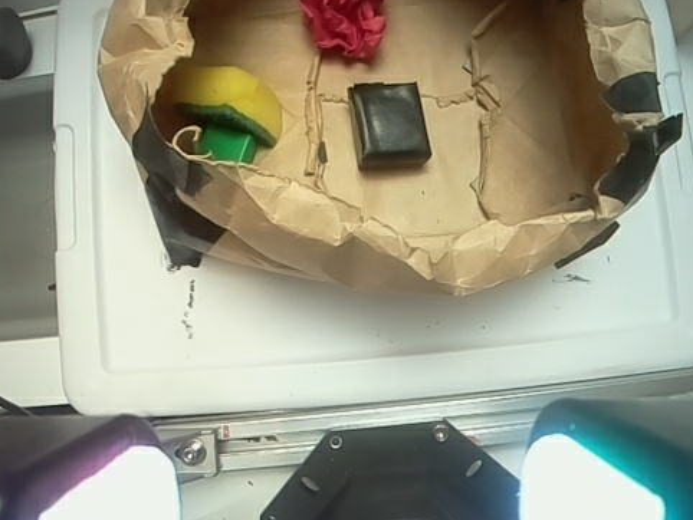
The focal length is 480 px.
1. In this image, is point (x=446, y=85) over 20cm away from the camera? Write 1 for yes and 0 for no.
1
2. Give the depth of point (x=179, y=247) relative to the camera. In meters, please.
around 0.290m
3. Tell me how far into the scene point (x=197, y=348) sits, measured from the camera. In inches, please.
around 11.2in
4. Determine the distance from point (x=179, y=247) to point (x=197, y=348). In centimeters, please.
around 6.3cm
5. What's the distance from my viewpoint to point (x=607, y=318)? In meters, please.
around 0.281m
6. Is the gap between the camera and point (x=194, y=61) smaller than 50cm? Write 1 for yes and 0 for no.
1
